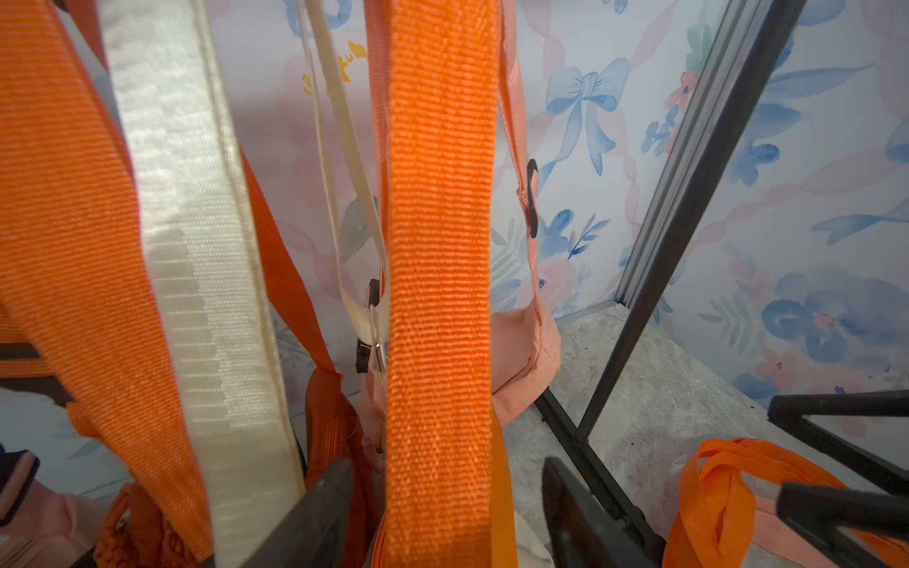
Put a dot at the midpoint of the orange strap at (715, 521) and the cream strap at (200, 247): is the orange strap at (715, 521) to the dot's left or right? right
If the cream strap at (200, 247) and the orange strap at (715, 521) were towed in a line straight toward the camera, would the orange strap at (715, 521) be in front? no
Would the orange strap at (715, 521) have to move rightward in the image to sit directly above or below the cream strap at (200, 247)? no
